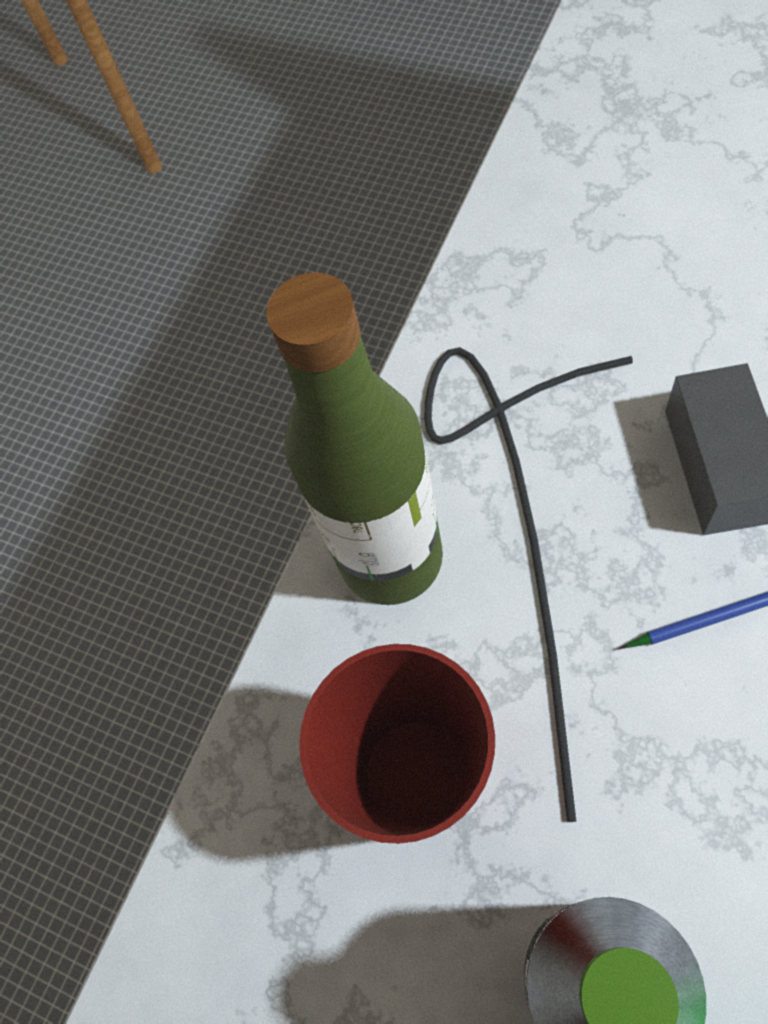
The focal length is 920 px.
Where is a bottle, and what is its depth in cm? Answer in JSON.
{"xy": [354, 446], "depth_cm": 36.7}
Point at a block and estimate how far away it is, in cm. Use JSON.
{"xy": [722, 446], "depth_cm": 48.4}
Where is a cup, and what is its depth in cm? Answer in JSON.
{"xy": [397, 743], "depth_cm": 47.7}
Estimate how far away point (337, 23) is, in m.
1.77
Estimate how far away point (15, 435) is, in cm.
147.1
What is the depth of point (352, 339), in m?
0.32
